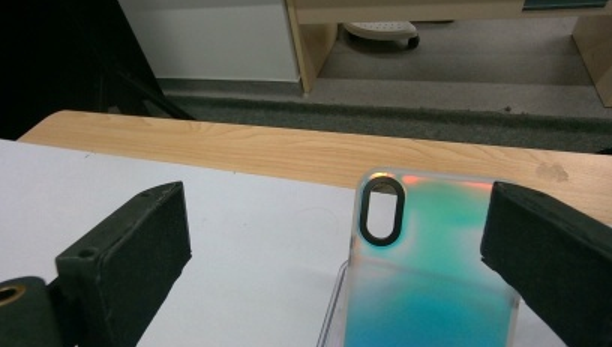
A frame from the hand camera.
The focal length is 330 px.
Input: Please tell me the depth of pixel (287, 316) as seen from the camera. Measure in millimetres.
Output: 227 mm.
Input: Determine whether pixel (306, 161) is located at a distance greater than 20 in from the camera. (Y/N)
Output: N.
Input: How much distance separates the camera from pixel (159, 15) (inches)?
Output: 55.4 in.
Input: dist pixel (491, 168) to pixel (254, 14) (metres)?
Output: 1.214 m.
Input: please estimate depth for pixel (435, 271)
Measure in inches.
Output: 5.7 in.
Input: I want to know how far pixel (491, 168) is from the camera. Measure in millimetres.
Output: 310 mm.
